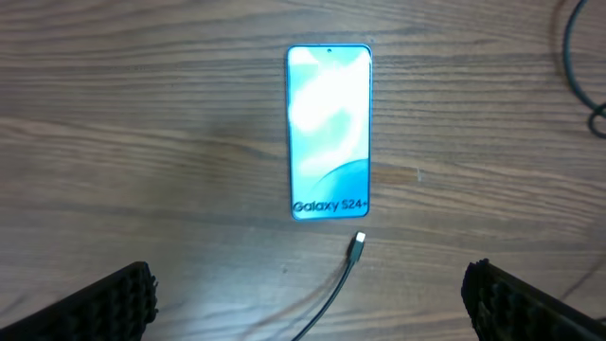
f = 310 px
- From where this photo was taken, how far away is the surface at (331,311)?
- approximately 319 mm
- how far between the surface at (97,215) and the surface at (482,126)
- approximately 374 mm
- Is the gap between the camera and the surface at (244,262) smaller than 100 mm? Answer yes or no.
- no
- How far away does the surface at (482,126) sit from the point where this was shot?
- approximately 300 mm
